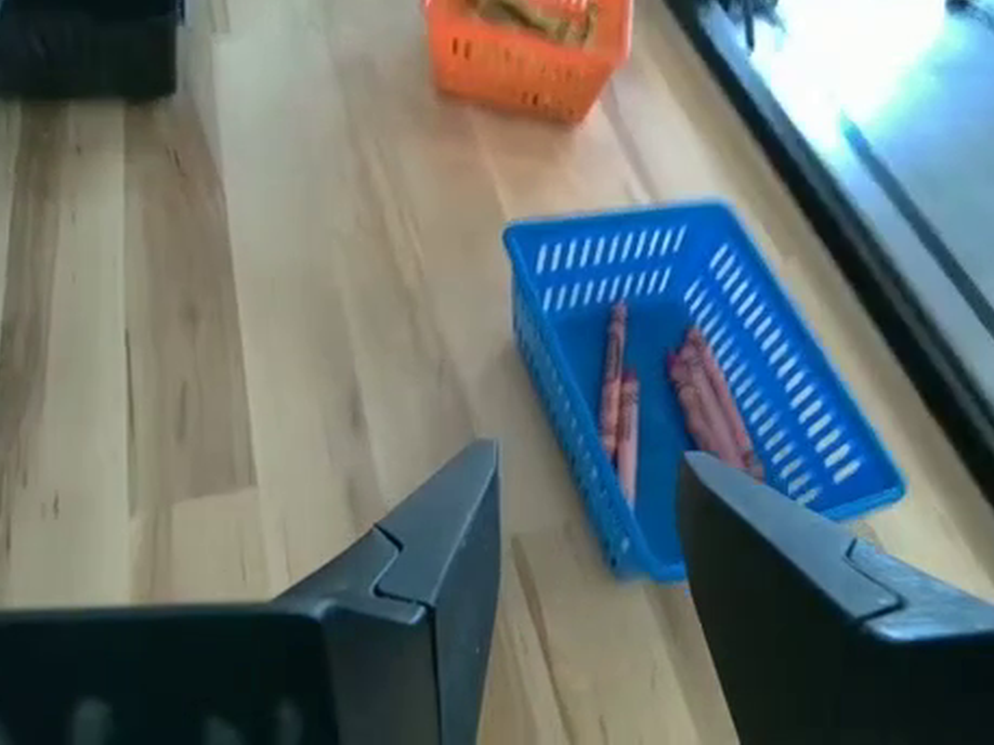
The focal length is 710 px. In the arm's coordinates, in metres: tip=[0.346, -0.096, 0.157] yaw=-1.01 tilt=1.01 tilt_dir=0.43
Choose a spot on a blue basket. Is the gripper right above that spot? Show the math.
Blue basket: pixel (670, 258)
Spot straight below the gripper: (474, 692)
Offset right in the picture ~ 0.078 m
Offset up in the picture ~ 0.187 m
Picture right, in the arm's axes = (cos(yaw), sin(yaw)) = (cos(-1.01), sin(-1.01)) = (0.532, -0.847)
Picture up, in the arm's axes = (-sin(yaw), cos(yaw)) = (0.847, 0.532)
Move = offset right * picture right + offset up * picture up = 0.078 * (0.532, -0.847) + 0.187 * (0.847, 0.532) = (0.200, 0.033) m
Target = tip + move = (0.346, -0.096) + (0.200, 0.033) = (0.546, -0.063) m
Distance to move = sqrt(0.200**2 + 0.033**2) = 0.203 m
Lined up (within 0.02 m)? 0.203 >= 0.02, so no
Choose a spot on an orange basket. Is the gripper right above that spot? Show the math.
Orange basket: pixel (501, 66)
Spot straight below the gripper: (474, 692)
Offset right in the picture ~ -0.011 m (as if seen from straight overhead; perspective puts the point's pixel right of the landing spot)
Offset up in the picture ~ 0.308 m
Picture right, in the arm's axes = (cos(yaw), sin(yaw)) = (cos(-1.01), sin(-1.01)) = (0.532, -0.847)
Picture up, in the arm's axes = (-sin(yaw), cos(yaw)) = (0.847, 0.532)
Move = offset right * picture right + offset up * picture up = -0.011 * (0.532, -0.847) + 0.308 * (0.847, 0.532) = (0.255, 0.173) m
Target = tip + move = (0.346, -0.096) + (0.255, 0.173) = (0.601, 0.077) m
Distance to move = sqrt(0.255**2 + 0.173**2) = 0.308 m
Lined up (within 0.02 m)? 0.308 >= 0.02, so no
